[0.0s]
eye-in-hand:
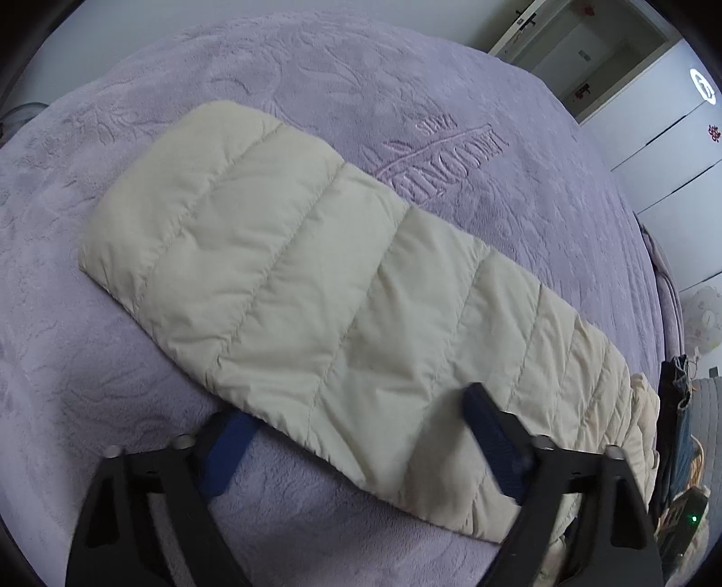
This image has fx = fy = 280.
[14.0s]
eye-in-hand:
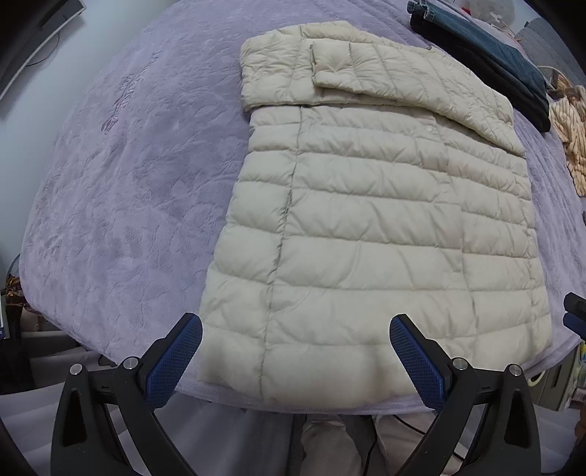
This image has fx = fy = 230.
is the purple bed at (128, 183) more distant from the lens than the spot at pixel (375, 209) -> yep
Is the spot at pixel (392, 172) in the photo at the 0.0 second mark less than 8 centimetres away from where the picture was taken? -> nope
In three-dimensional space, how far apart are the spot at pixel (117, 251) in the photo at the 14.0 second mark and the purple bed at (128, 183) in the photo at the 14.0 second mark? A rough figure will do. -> 8 centimetres
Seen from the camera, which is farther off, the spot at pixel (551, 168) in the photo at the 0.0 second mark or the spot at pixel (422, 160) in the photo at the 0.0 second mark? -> The spot at pixel (551, 168) in the photo at the 0.0 second mark is further.
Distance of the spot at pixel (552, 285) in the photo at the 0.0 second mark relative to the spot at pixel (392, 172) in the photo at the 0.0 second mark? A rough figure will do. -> roughly 13 centimetres
